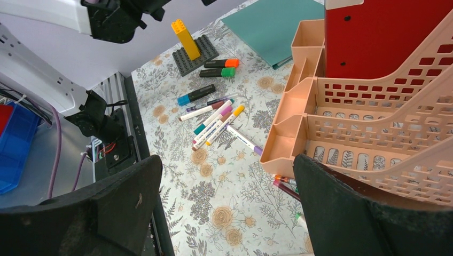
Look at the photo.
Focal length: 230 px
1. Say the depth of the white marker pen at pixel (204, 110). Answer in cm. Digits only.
57.4
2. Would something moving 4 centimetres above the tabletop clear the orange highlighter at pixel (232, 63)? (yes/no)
Yes
